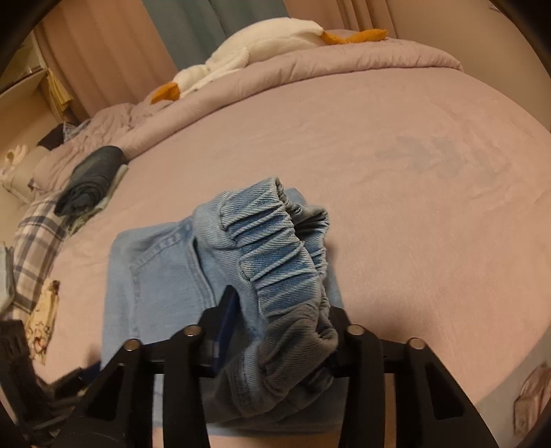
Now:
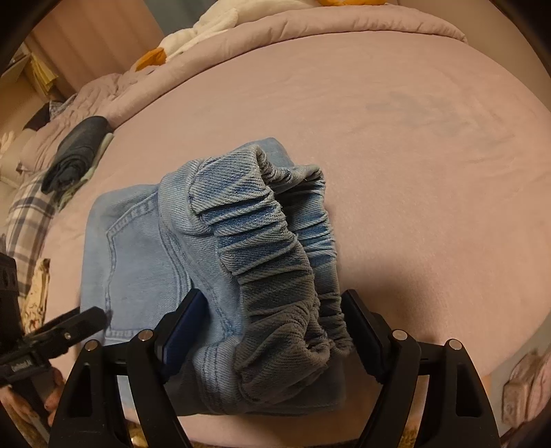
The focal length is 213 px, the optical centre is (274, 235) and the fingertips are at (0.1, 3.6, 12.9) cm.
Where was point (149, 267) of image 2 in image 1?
[175, 294]
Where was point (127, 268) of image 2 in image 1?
[153, 298]
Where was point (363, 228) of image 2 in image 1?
[374, 274]
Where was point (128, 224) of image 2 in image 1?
[156, 256]
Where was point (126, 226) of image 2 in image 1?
[154, 257]
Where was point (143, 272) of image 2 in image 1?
[169, 299]
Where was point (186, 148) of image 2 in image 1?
[203, 190]
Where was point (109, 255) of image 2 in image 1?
[133, 287]
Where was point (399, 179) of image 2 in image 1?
[407, 225]
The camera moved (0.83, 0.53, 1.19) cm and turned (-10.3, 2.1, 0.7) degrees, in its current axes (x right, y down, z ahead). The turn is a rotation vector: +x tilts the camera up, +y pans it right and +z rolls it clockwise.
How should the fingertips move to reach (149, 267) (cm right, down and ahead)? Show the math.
In image 1: (175, 294)
Lens distortion: too large to triangulate
Estimated depth: about 13.3 cm
Right of the camera: about -9.0 cm
Down from the camera: about 2.3 cm
From the fingertips = (right, down, depth) - fingertips = (-9.0, 2.3, 13.3) - (0.1, 3.6, 12.9) = (-9.1, -1.3, 0.4) cm
Between the fingers? no
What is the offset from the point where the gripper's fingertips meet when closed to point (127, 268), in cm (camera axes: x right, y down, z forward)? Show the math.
In image 1: (153, 298)
Lens distortion: too large to triangulate
Estimated depth: about 14.1 cm
Right of the camera: about -11.9 cm
Down from the camera: about 2.6 cm
From the fingertips = (right, down, depth) - fingertips = (-11.9, 2.6, 14.1) - (0.1, 3.6, 12.9) = (-12.0, -1.0, 1.2) cm
Between the fingers? no
